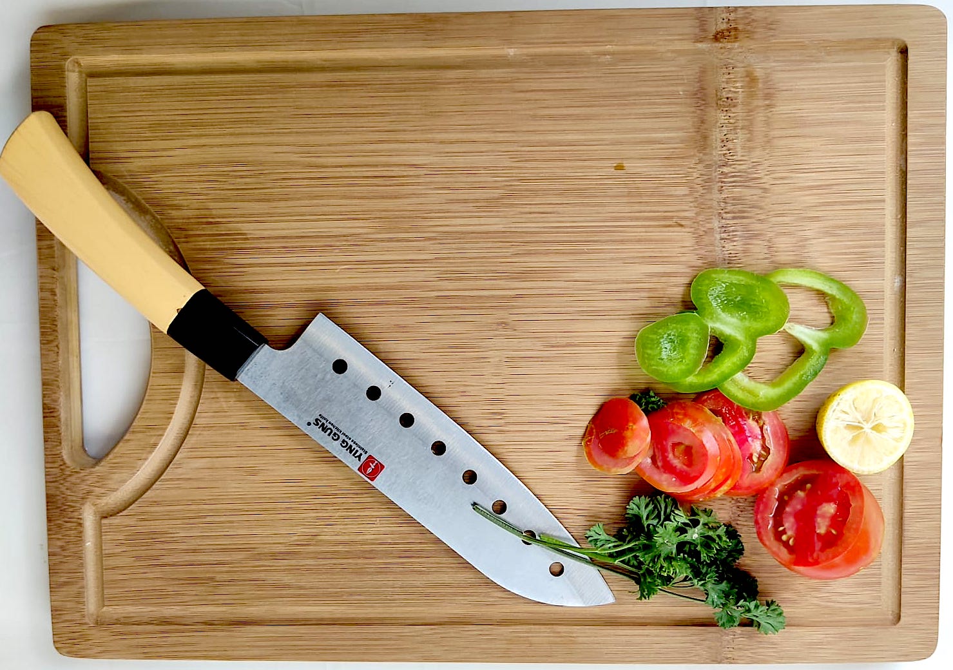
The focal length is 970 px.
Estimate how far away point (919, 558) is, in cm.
41.4
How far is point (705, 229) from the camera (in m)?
0.41
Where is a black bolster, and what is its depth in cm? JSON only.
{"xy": [214, 334], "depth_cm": 39.0}
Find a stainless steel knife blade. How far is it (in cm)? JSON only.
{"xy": [419, 460], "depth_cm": 40.3}
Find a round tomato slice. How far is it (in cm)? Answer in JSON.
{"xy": [819, 520], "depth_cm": 39.2}
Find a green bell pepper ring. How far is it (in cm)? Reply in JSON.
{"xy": [808, 339], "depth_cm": 40.3}
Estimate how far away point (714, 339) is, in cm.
40.8
